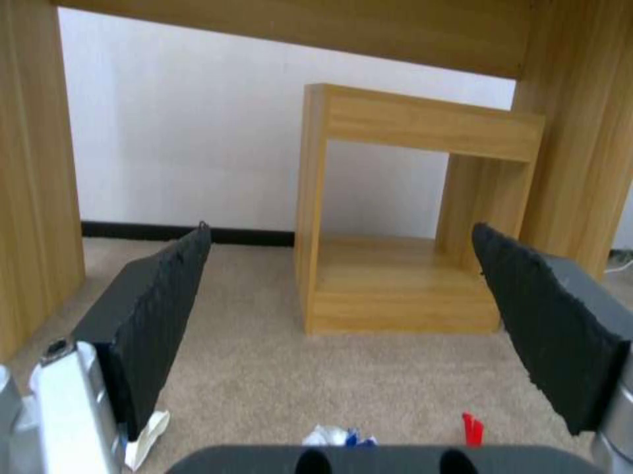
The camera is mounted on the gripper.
point [250, 61] distance to camera: 43 inches.
point [196, 137] distance to camera: 44 inches.
point [290, 182] distance to camera: 48 inches.
point [276, 419] distance to camera: 23 inches.
point [546, 126] distance to camera: 33 inches.
point [369, 341] distance to camera: 32 inches.
